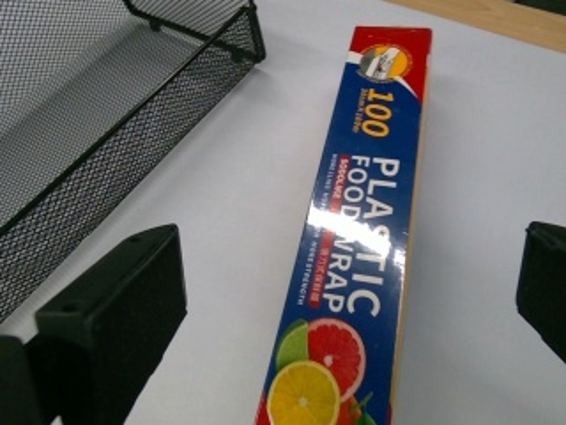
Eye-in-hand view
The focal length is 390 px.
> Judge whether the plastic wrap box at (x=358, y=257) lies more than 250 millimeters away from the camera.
Nope.
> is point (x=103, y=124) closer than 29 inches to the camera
Yep.
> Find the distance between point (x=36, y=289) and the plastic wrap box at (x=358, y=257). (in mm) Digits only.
217
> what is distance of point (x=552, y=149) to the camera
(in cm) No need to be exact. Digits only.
25
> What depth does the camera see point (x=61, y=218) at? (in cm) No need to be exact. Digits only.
24
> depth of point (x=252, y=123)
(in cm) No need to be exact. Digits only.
31
